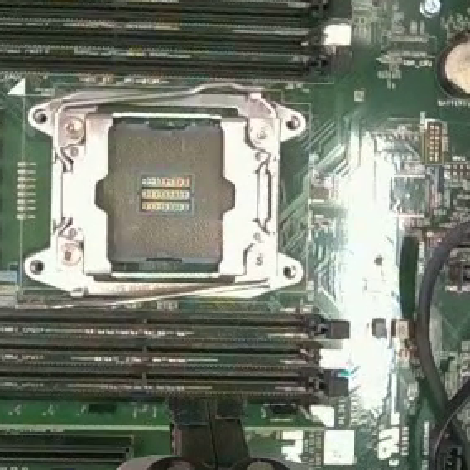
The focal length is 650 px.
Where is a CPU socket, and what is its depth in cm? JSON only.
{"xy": [166, 176], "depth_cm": 24.3}
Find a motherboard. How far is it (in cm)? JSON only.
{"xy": [73, 192], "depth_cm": 23.8}
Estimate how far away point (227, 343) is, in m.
0.245
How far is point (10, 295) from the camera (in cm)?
24.4
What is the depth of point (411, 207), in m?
0.249
